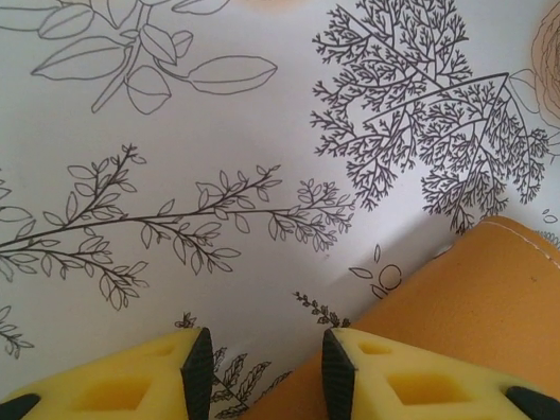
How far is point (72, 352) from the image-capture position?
0.09 meters

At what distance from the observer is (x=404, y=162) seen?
0.366ft

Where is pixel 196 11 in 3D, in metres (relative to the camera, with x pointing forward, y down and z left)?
(0.086, -0.043, 0.018)

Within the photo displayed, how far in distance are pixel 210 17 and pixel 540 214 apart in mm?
116

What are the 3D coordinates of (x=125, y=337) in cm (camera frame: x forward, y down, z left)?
(9.2, 2.8, 3.5)

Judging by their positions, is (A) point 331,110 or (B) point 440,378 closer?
(B) point 440,378

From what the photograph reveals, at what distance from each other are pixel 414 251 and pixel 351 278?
2.1cm

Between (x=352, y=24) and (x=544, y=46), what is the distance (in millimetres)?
66

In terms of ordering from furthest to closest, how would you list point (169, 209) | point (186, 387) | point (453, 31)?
point (453, 31)
point (169, 209)
point (186, 387)

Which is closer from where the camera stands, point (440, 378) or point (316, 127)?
point (440, 378)

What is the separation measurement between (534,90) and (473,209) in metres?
0.04

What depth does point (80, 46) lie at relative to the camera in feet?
0.26

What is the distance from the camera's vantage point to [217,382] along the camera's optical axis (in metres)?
0.10

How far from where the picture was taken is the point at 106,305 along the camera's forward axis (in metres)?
0.09

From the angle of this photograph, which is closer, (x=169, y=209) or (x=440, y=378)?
(x=440, y=378)

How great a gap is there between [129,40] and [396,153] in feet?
0.23

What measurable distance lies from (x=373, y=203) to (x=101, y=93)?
7.1cm

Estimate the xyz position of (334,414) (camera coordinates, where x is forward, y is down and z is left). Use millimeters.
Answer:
(92, 45, -12)

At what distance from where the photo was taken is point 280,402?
10.3 centimetres

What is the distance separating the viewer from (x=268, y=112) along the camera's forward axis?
96 mm

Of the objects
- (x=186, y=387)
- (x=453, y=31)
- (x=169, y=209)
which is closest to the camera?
(x=186, y=387)

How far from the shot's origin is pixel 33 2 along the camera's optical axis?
75 millimetres

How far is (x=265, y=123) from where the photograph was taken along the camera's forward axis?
96 mm
